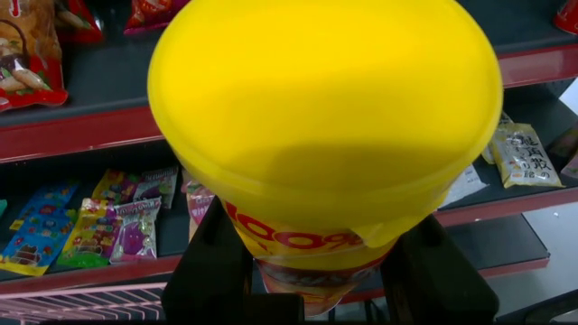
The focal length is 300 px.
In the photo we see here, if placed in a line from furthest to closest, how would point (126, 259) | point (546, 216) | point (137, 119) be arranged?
point (546, 216)
point (126, 259)
point (137, 119)

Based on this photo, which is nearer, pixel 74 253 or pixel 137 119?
pixel 137 119

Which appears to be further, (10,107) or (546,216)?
(546,216)

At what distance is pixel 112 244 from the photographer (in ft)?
2.111

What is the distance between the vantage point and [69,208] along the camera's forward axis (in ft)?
2.370

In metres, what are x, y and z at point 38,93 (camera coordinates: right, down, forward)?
(-0.275, -0.081, 0.317)

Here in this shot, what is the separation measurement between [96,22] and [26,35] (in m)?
0.123

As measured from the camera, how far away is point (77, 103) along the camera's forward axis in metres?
0.319

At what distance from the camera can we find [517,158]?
27.74 inches

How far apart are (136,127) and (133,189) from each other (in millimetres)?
500

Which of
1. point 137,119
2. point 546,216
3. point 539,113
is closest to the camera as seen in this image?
point 137,119

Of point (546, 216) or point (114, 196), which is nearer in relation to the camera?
point (114, 196)

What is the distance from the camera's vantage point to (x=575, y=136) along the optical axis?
689mm

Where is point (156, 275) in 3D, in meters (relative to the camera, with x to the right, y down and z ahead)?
(-0.314, 0.256, 0.687)

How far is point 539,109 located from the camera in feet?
2.672

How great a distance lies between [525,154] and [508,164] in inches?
2.26

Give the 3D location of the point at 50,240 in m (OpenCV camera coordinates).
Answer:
(-0.559, 0.170, 0.674)

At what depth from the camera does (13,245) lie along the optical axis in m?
0.673

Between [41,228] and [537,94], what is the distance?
1369mm

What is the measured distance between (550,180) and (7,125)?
3.233ft

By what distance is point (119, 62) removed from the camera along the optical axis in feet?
1.223

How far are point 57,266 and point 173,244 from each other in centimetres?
27.0

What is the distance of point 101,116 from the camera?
0.308 meters
